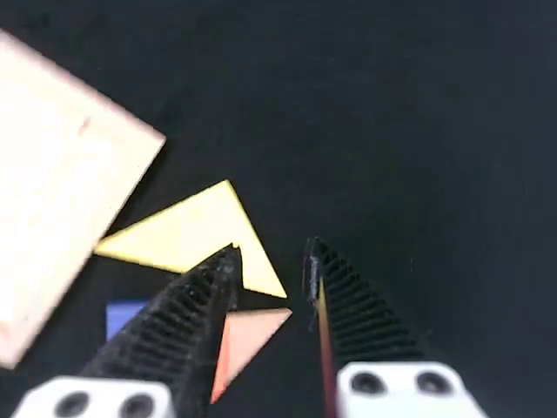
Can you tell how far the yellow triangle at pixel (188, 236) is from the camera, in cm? 19.8cm.
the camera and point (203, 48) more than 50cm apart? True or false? False.
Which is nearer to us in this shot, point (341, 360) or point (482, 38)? Point (341, 360).
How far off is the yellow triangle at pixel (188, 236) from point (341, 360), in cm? 12.8cm.
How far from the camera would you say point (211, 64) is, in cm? 20.2cm.
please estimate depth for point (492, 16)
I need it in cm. 25.6cm.
